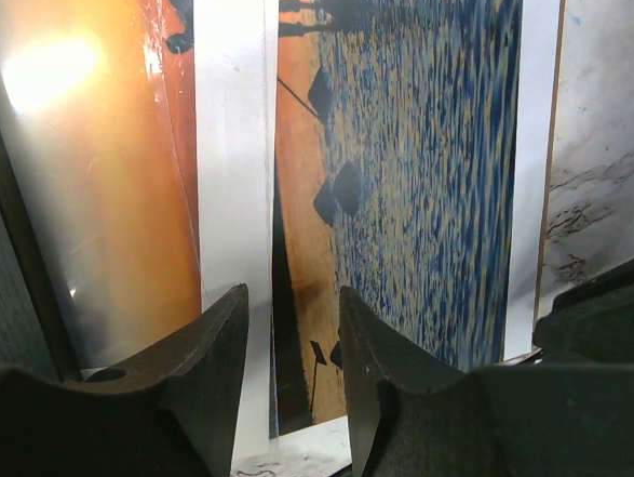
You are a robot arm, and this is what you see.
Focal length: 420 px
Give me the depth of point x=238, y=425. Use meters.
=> ~0.169 m
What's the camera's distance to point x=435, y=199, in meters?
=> ~0.166 m
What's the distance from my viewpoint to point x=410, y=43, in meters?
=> ~0.144 m
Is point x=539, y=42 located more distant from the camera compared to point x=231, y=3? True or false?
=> true
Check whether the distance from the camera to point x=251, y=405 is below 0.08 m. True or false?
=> false
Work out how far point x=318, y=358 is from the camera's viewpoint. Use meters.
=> ~0.171 m
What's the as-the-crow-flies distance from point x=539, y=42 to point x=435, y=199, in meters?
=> ~0.070 m
